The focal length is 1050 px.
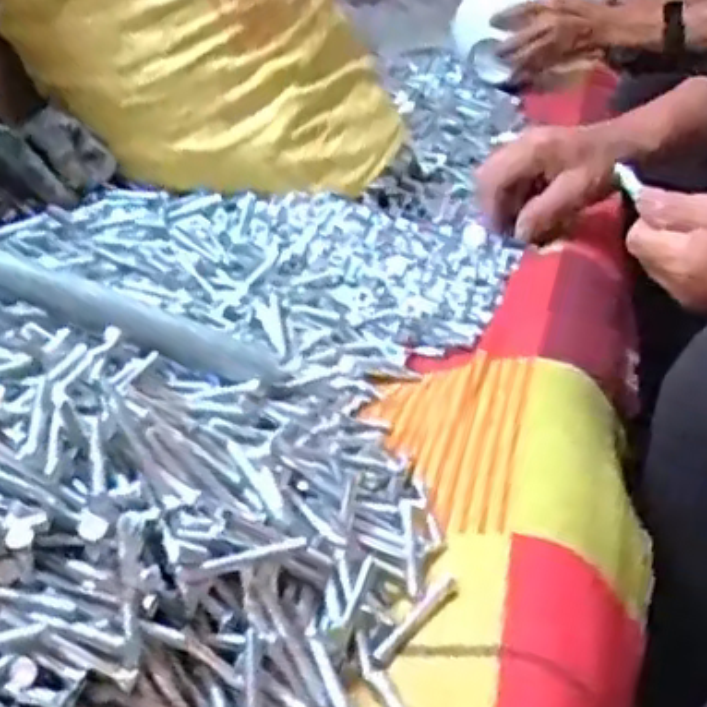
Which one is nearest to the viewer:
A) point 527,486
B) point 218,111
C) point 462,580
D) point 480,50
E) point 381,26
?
point 462,580

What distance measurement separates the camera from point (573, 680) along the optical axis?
1.526ft

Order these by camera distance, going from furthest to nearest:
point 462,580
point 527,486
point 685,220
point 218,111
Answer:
1. point 218,111
2. point 685,220
3. point 527,486
4. point 462,580

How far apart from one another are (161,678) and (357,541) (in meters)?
0.12

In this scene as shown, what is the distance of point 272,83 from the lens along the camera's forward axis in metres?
0.87

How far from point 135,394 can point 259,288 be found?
21.6 cm

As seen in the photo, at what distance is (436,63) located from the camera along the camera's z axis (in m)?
1.61

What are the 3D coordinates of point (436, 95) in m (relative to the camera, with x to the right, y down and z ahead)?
(0.112, -0.349, 1.397)

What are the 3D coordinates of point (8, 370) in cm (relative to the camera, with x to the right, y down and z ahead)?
(-16.5, 0.8, 50.5)

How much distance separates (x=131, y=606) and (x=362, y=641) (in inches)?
4.14

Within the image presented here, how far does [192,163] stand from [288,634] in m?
0.51

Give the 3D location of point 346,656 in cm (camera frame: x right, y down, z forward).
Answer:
(-0.3, 12.9, 46.9)

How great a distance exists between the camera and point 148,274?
2.390ft

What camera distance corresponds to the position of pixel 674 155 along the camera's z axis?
902mm

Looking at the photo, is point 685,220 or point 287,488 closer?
point 287,488

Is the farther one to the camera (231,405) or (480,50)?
(480,50)

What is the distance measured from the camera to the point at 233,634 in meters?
0.46

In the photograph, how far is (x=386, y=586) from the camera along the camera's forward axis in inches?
20.20

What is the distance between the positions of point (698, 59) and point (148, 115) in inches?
35.55

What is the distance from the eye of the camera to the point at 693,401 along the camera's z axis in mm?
585

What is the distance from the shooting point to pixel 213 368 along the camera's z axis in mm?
593

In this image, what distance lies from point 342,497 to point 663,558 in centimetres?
20.6
